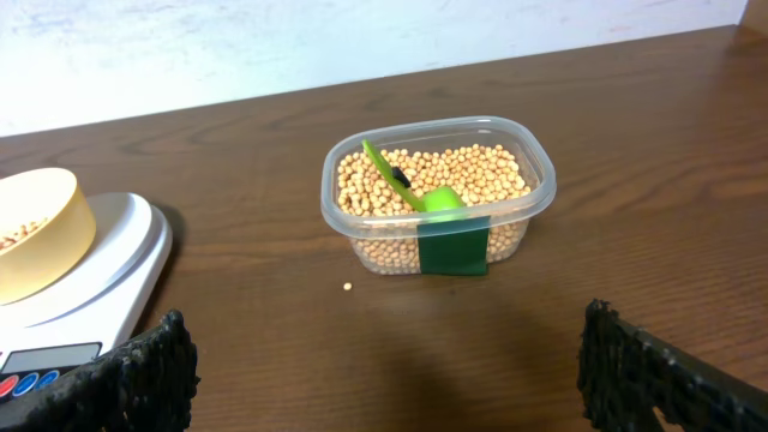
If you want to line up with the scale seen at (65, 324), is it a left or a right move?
left
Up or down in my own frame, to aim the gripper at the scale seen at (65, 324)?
down
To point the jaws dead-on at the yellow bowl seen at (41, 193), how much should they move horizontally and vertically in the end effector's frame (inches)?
11.3 in left / 1.9 in down
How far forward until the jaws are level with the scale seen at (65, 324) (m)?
~0.146 m
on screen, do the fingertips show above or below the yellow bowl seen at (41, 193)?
below
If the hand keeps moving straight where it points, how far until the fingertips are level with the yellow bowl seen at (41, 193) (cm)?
~22.8 cm
